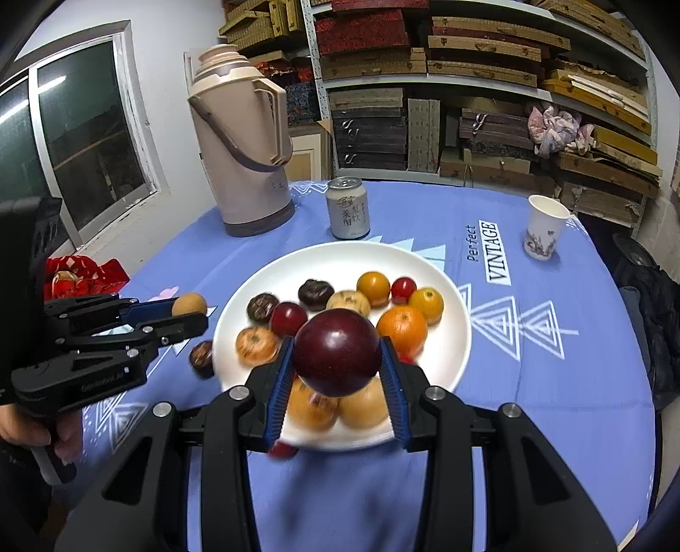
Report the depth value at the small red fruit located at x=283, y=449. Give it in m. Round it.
0.17 m, roughly.
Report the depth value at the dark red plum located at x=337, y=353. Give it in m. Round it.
0.10 m, roughly.
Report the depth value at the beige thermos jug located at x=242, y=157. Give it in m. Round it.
0.37 m, roughly.
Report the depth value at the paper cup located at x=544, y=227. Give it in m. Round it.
0.28 m, roughly.
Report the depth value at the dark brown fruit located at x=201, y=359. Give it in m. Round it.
0.25 m, roughly.
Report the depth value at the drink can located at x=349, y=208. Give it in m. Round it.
0.38 m, roughly.
